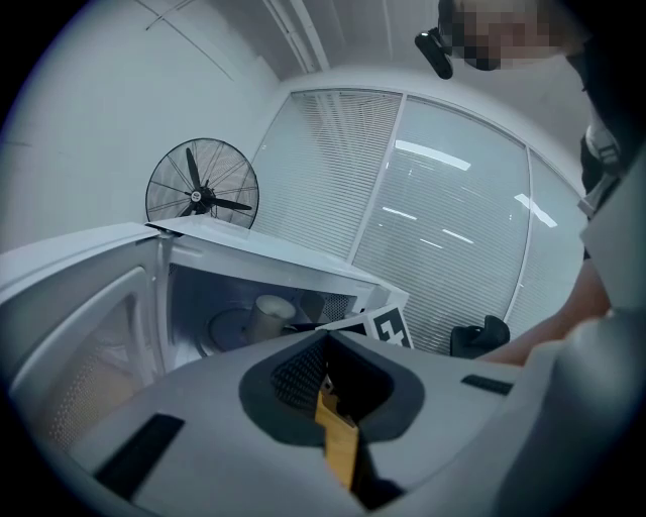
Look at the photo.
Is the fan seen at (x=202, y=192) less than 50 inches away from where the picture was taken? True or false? True
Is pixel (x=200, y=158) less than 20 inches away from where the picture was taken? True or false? False
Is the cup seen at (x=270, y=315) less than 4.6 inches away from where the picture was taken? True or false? False
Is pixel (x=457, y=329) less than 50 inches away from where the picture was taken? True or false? True
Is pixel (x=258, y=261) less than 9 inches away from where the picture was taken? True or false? True
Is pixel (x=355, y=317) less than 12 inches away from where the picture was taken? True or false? True
